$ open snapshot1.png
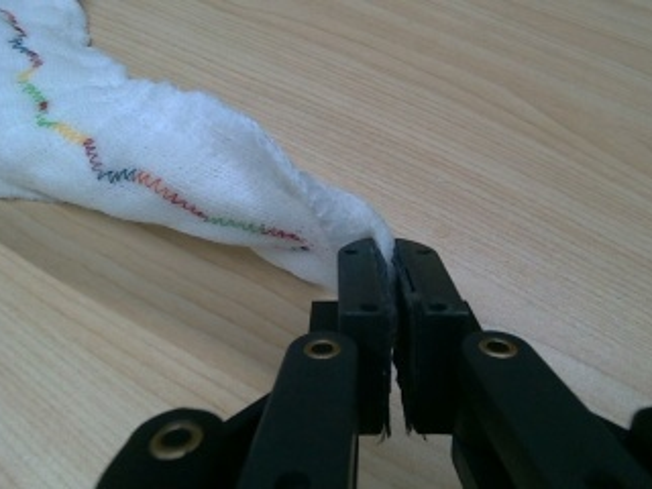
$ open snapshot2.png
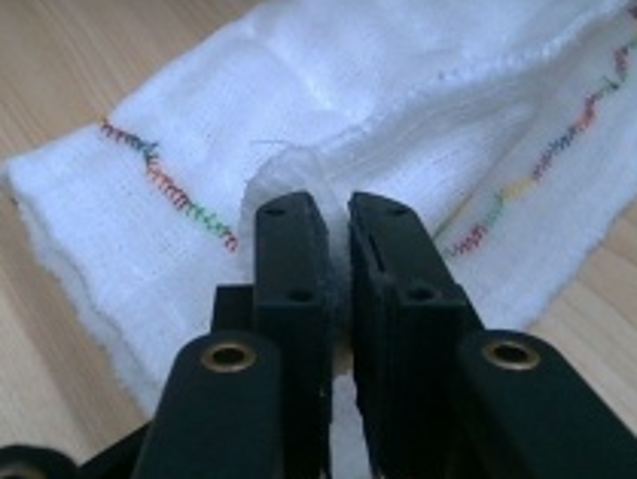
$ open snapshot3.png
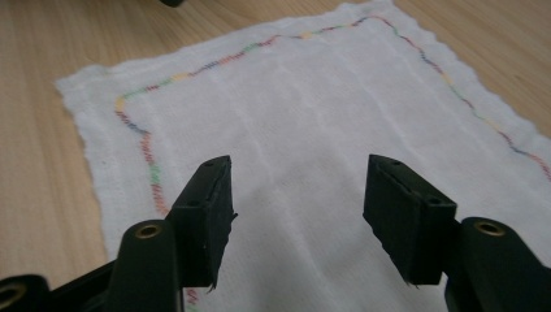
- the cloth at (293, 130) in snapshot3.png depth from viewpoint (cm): 18.3
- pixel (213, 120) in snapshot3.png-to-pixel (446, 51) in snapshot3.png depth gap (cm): 6.1
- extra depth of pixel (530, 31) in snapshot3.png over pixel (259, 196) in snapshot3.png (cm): 11.3
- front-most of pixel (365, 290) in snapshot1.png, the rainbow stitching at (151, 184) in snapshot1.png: pixel (365, 290) in snapshot1.png
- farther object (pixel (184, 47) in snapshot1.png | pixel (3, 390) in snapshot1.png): pixel (184, 47) in snapshot1.png
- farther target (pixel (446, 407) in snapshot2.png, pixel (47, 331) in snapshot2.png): pixel (47, 331) in snapshot2.png
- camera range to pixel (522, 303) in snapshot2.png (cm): 18.5
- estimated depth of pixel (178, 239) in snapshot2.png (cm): 16.6
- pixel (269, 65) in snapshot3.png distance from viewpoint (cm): 21.4
